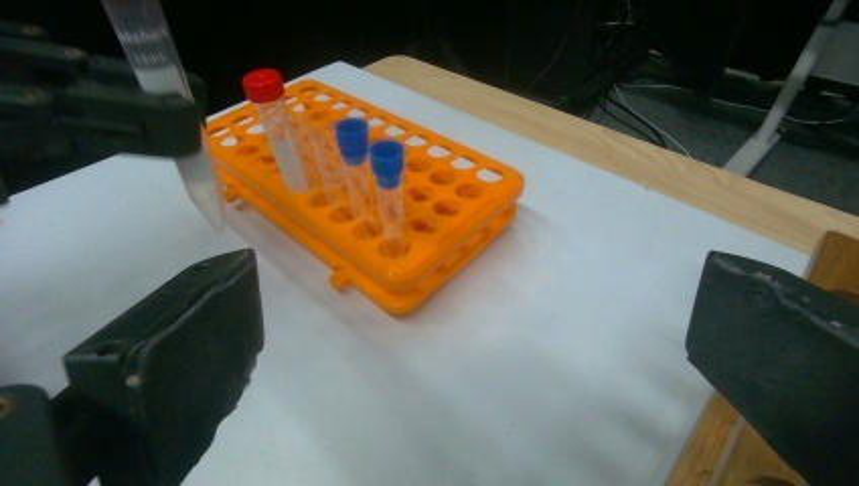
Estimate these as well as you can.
width of the red cap? Roughly is fine. Use a full sentence.

The true width of the red cap is 0.02 m.

Which sits in front relative to the camera, the red cap or the orange rack? Use a full sentence.

The red cap and the orange rack differ in depth, and the closer of them is the red cap.

How distant is the red cap near (260, 82) from the orange rack near (462, 187)? Roughly is fine. Use a full sentence.

The estimated distance from the red cap near (260, 82) to the orange rack near (462, 187) is 0.13 m.

